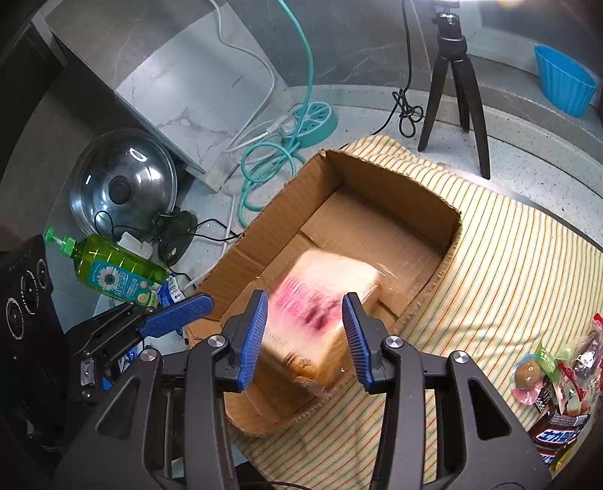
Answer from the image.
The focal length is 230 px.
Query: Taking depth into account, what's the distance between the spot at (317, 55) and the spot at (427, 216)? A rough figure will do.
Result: Approximately 15 inches.
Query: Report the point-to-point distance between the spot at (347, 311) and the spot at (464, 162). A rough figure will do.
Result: Straight line: 11 inches.
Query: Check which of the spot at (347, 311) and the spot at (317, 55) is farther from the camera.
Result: Looks like the spot at (317, 55).
